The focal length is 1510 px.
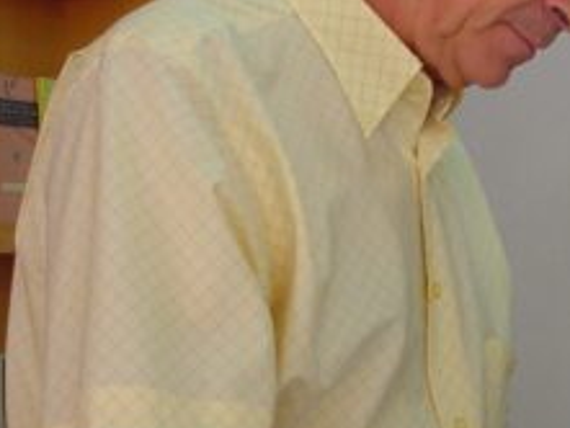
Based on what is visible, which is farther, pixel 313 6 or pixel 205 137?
pixel 313 6

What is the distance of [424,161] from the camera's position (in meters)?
1.36

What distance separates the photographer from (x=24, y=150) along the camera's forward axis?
2.66 meters

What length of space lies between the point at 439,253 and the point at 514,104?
179cm

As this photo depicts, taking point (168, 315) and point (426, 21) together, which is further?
point (426, 21)

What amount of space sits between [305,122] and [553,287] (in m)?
1.92

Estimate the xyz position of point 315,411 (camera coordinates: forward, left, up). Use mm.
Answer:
(1204, -25, -157)

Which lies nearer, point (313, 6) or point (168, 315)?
point (168, 315)

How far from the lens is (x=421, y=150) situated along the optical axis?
1.36 metres

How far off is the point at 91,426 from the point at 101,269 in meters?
0.11

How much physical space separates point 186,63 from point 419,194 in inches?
11.7

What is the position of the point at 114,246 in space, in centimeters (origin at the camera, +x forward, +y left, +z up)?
(109, 12, -2)

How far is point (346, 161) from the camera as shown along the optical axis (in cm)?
126

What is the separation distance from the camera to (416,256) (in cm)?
134

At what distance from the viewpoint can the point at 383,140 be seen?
132 centimetres

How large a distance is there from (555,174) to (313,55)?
186cm

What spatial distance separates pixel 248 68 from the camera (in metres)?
1.20

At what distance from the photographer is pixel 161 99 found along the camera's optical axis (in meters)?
1.12

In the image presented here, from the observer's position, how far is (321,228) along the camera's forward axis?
118 centimetres

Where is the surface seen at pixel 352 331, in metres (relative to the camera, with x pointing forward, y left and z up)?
(1.21, -0.05, -0.09)

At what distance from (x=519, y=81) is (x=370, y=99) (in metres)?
1.85
